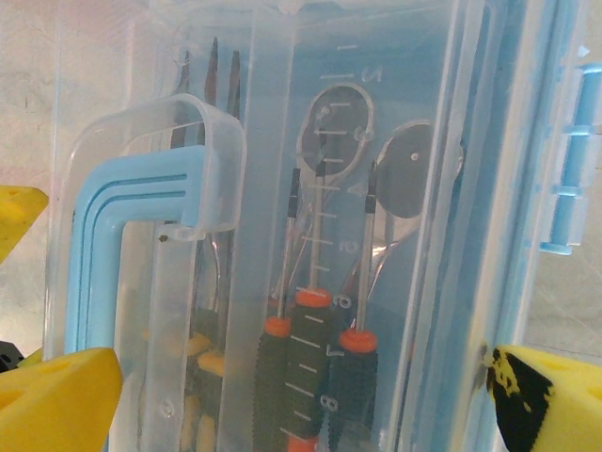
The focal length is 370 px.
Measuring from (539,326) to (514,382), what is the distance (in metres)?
0.096

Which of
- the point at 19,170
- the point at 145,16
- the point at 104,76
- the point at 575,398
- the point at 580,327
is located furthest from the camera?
the point at 19,170

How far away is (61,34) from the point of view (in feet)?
1.188

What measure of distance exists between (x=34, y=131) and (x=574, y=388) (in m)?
0.491

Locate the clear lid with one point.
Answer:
(414, 113)

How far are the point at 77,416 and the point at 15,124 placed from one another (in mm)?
472

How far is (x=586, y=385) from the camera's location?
69mm

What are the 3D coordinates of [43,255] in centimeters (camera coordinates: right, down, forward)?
(-27.5, 3.1, 39.8)

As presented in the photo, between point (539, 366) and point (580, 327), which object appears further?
point (580, 327)

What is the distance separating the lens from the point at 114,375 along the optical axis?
0.300 feet

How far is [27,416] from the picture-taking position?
0.210 feet

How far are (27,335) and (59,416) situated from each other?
44.7cm

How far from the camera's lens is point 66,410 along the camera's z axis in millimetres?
74

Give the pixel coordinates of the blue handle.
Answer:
[103, 254]

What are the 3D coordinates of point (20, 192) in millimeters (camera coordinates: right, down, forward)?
(-174, -22, 231)

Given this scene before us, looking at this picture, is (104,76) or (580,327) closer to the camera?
(580,327)

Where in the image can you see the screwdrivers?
(315, 363)

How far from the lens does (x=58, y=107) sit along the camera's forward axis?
1.214 feet

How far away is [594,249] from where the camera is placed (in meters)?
0.148

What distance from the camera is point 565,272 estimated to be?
15.3 cm
